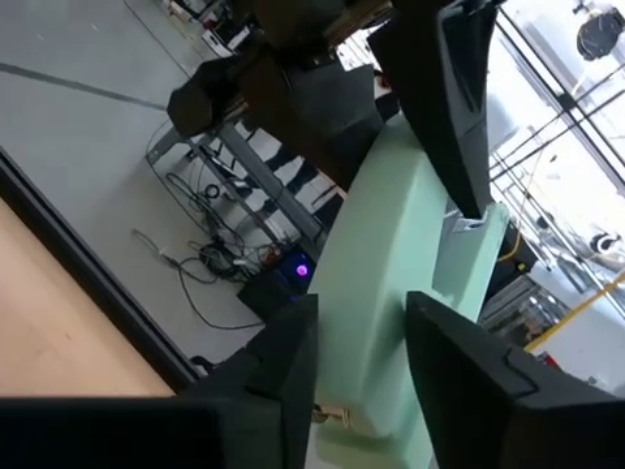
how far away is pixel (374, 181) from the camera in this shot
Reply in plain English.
Roughly 0.13 m.
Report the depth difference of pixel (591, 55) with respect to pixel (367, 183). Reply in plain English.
The gap is 3.18 m.
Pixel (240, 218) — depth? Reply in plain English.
Its depth is about 2.91 m.
